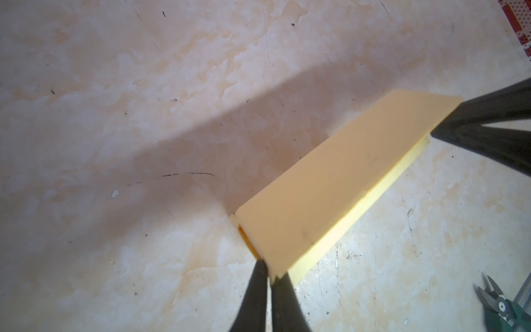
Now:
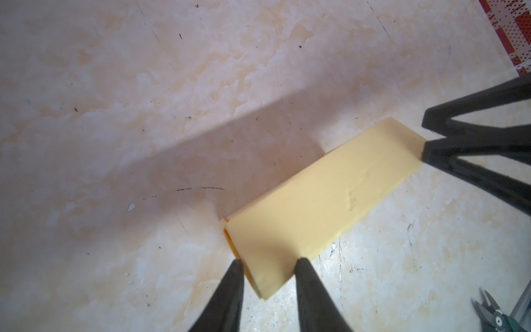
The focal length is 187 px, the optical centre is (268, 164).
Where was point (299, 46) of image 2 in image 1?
[292, 24]
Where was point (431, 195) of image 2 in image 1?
[432, 179]
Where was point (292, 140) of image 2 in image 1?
[285, 123]
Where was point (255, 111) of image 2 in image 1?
[245, 93]
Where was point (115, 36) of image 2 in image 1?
[93, 13]
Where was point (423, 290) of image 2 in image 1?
[423, 276]
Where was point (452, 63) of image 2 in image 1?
[456, 42]
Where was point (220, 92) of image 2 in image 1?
[207, 73]
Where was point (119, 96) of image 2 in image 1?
[99, 78]
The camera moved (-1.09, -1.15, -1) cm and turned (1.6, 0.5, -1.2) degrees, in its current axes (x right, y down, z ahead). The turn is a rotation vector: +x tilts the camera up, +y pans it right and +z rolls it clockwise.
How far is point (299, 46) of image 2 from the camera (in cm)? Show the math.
Match in image 1: (292, 24)
Lens distortion: small, but non-square pixels can throw off triangulation
Depth ≈ 26.7 cm
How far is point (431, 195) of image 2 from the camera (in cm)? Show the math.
Match in image 1: (432, 179)
Lens distortion: small
With the camera's turn undone = (432, 179) rotated by (-1.6, -0.5, 1.2) degrees = (429, 188)
Disparity in y = 188 − 195 = -7 px, too small to triangulate
Depth ≈ 28.8 cm
